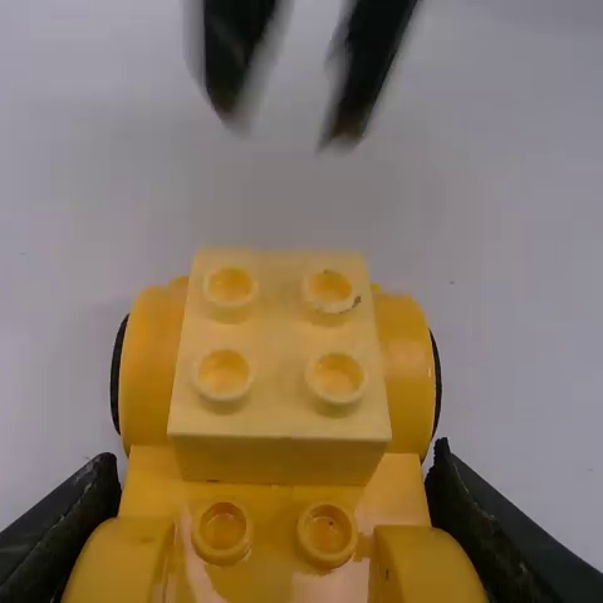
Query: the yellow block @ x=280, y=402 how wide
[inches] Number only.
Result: 1.2
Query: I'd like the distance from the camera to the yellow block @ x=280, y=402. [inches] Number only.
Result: 2.8
